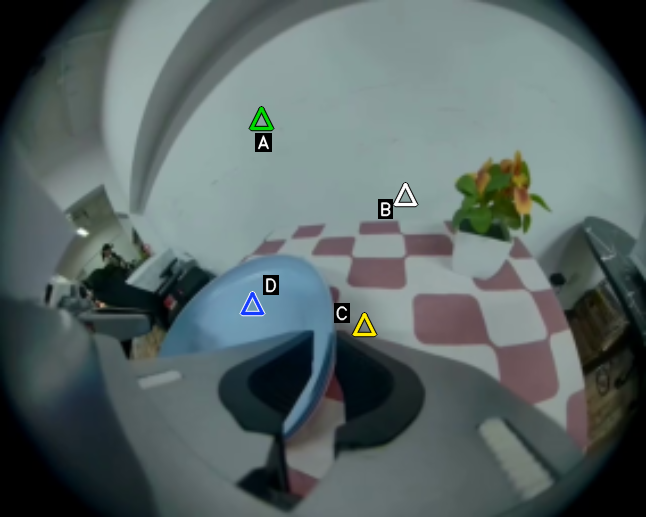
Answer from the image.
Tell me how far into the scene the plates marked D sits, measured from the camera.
approximately 17.7 centimetres
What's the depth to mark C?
approximately 15.9 centimetres
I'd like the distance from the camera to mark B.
approximately 37.9 centimetres
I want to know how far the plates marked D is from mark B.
approximately 44.0 centimetres
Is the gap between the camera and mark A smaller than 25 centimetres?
no
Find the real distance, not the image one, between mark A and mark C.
approximately 60.0 centimetres
